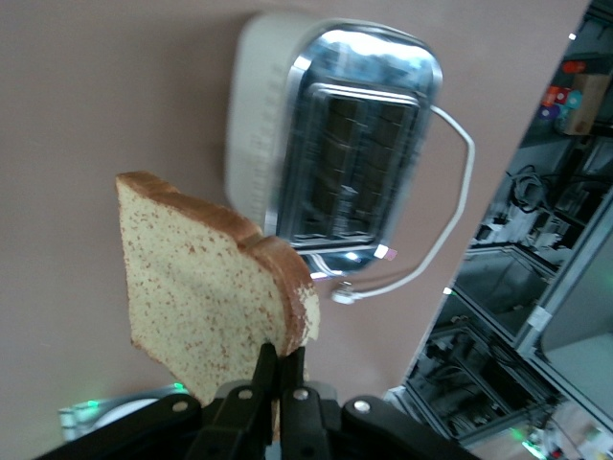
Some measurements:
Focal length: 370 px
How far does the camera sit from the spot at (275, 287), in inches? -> 6 inches or so.
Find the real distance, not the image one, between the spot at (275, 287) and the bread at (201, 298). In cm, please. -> Looks like 5 centimeters.
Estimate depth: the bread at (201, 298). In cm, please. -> Roughly 17 centimeters.
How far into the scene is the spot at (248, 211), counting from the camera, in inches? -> 16 inches, roughly.
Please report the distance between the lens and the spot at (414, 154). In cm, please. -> The depth is 37 centimeters.
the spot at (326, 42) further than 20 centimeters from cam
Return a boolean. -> True
